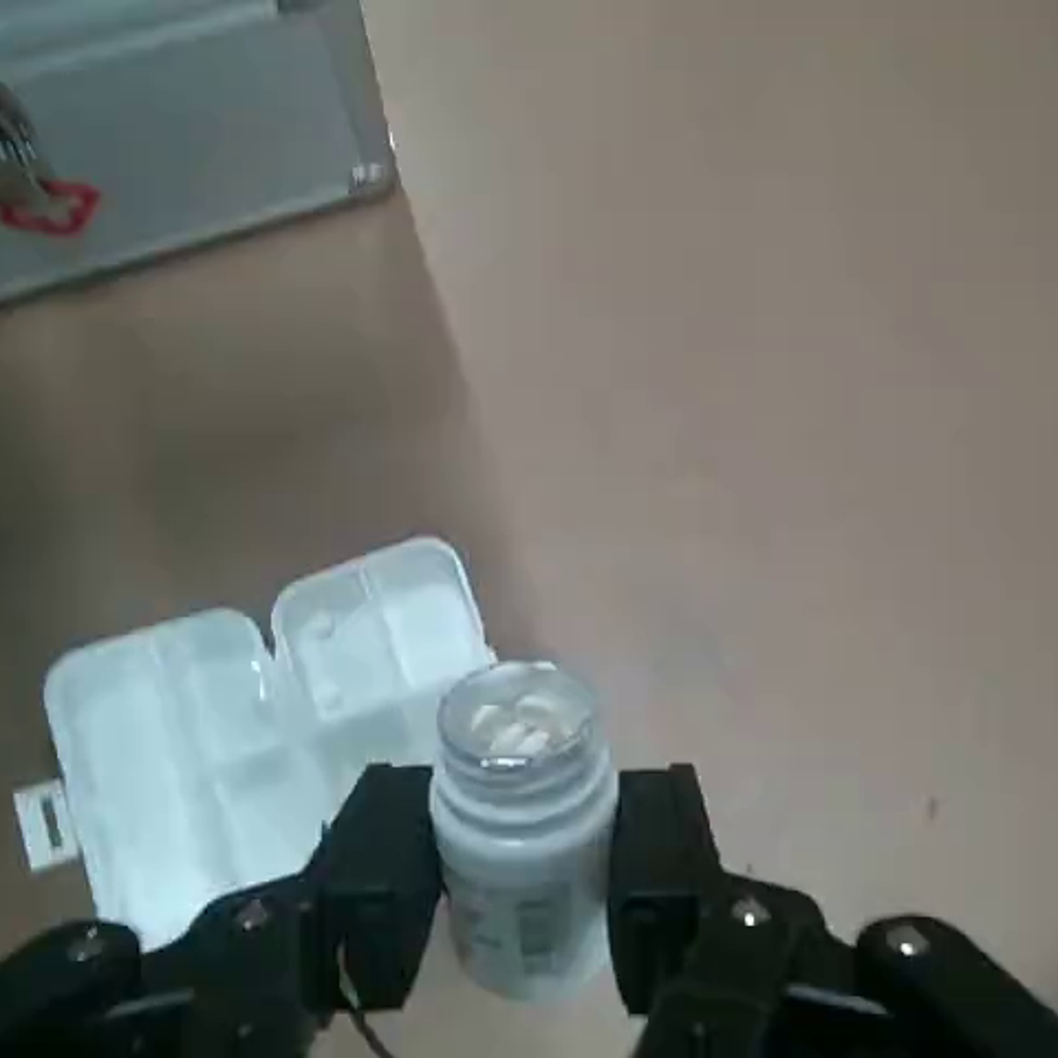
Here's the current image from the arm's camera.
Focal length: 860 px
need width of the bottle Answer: 25 mm.
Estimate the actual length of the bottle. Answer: 53 mm.
